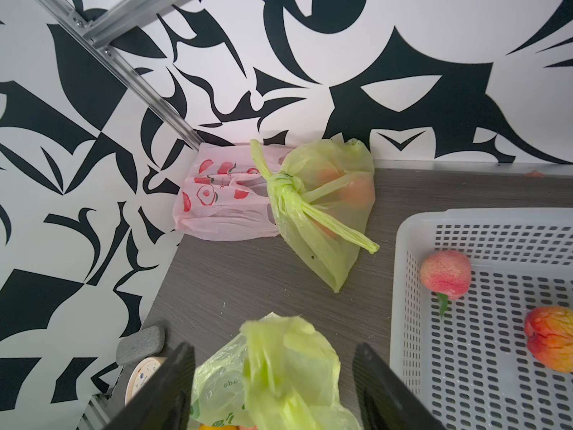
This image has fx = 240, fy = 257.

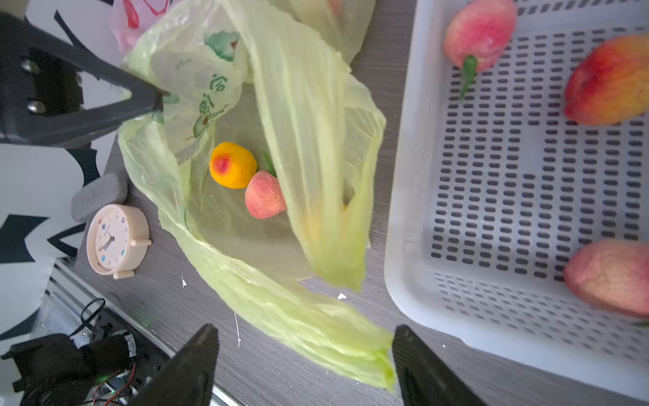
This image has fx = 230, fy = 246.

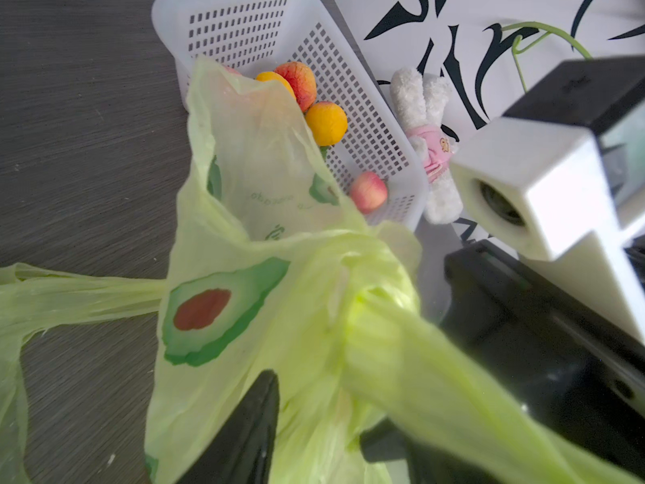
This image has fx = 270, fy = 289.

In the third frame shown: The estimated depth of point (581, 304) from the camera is 9.9 cm.
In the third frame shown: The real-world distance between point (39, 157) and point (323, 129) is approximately 30.7 cm.
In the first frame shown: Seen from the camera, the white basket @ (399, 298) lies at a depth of 31.8 cm.
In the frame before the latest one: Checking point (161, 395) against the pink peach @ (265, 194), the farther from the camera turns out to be the pink peach @ (265, 194).
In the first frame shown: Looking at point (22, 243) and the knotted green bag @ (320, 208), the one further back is point (22, 243).
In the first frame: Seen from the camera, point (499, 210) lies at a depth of 30.8 cm.
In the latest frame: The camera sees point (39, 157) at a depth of 24.5 cm.
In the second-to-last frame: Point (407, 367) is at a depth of 8.6 cm.
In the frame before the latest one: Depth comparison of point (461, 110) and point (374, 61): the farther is point (374, 61).
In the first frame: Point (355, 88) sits 42.5 cm from the camera.
